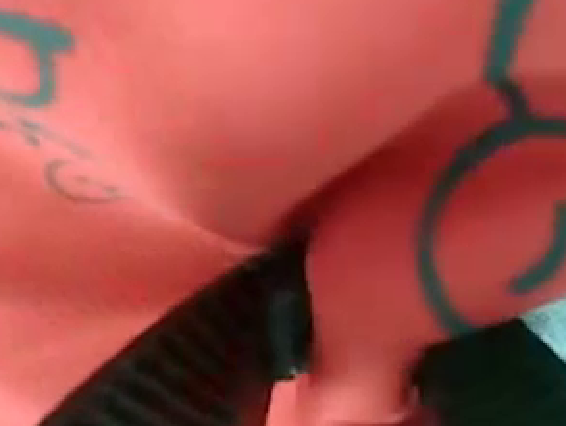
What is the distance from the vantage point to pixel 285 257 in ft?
0.43

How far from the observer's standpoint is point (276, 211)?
13.1cm

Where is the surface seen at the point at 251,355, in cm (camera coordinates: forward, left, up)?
(11.2, 0.4, -1.7)

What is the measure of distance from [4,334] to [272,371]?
2.31 inches

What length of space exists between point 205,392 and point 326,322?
0.98 inches

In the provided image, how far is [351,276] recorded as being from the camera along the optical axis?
0.12 meters

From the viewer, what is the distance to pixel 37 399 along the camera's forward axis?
16.1 cm

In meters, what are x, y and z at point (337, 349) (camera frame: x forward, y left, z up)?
(0.122, -0.008, -0.019)

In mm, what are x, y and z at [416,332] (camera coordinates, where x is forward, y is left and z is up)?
(118, -18, -16)

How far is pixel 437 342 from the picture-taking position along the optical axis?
0.12 meters

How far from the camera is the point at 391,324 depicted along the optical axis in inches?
4.68

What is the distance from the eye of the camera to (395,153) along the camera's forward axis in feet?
0.40

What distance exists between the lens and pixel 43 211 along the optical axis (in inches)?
5.66

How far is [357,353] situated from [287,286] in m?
0.01

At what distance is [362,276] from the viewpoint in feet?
0.40
